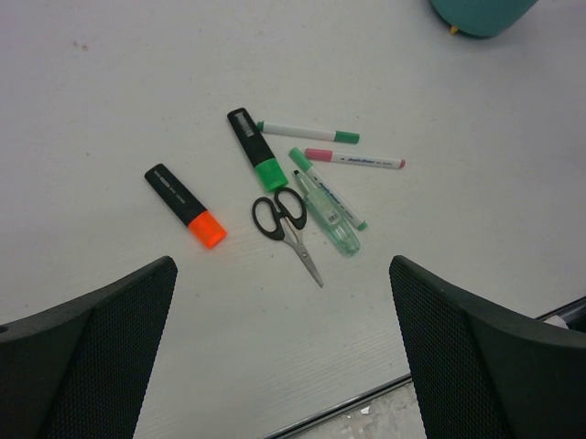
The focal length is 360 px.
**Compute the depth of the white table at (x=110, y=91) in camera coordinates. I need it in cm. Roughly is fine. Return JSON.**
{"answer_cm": 39}

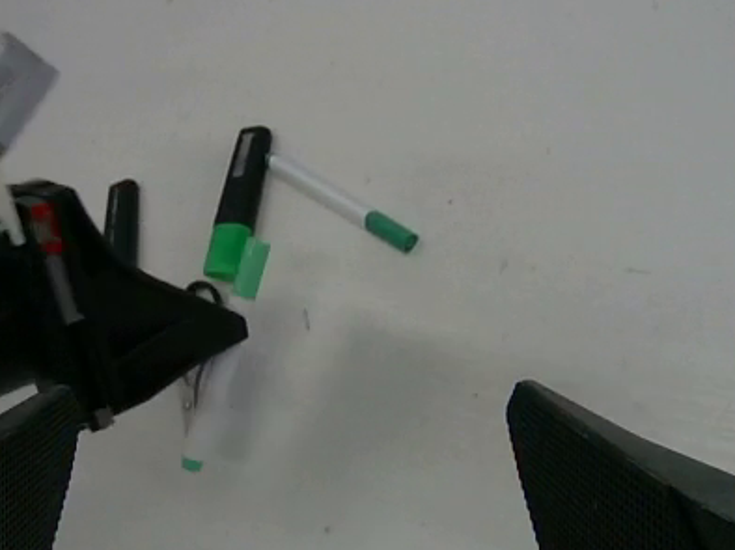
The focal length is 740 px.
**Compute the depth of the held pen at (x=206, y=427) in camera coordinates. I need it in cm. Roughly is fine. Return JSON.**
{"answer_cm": 42}

